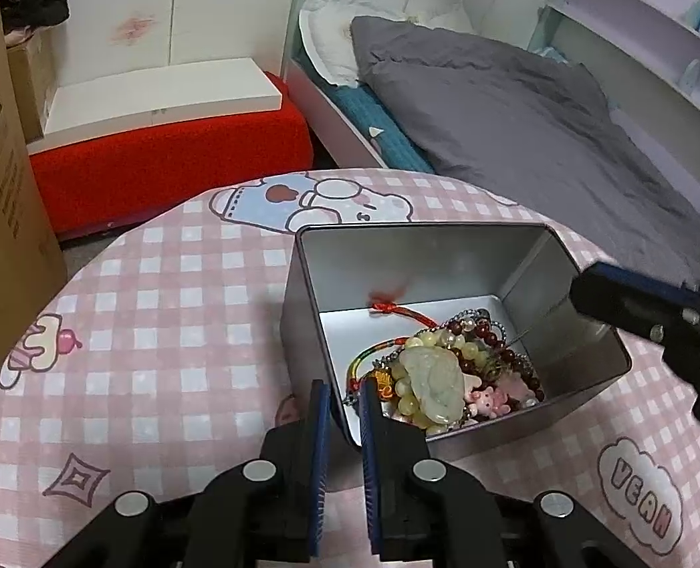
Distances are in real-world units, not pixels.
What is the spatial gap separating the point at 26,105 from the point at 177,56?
0.53 metres

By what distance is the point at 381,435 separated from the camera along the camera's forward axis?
9.0cm

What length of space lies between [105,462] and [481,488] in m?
0.15

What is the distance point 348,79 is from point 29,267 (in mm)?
900

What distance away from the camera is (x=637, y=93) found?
4.032 ft

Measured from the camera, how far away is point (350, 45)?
1039mm

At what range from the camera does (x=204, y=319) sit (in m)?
0.20

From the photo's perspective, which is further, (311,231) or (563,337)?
(563,337)

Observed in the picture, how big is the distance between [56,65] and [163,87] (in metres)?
0.37

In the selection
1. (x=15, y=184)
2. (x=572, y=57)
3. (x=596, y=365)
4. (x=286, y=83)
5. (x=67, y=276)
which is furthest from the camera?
(x=572, y=57)

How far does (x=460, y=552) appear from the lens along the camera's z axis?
0.181 ft

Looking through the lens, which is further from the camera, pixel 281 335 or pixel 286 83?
pixel 286 83

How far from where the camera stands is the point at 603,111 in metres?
1.28

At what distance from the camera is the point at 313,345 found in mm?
141

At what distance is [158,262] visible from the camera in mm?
215

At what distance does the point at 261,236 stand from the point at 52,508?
18.8cm

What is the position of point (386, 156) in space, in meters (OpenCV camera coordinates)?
(0.081, -0.280, 0.879)

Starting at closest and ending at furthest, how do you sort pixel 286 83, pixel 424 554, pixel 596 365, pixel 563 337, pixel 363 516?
pixel 424 554, pixel 363 516, pixel 596 365, pixel 563 337, pixel 286 83

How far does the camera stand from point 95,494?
13.3 centimetres

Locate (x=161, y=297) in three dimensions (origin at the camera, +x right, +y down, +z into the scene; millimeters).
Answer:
(-99, 7, 201)

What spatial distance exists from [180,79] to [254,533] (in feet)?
3.92

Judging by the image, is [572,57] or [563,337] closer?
[563,337]

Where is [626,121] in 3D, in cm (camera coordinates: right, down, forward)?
(112.9, -66.6, 131.9)
